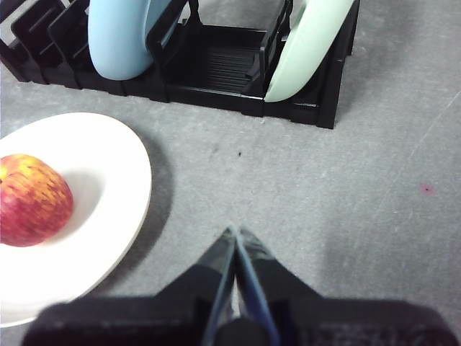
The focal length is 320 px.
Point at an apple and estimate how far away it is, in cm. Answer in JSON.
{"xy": [32, 200], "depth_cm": 24.8}
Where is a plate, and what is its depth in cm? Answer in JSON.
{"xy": [108, 187], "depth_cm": 30.1}
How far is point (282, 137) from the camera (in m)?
0.310
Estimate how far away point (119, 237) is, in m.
0.261
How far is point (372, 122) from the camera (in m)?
0.303
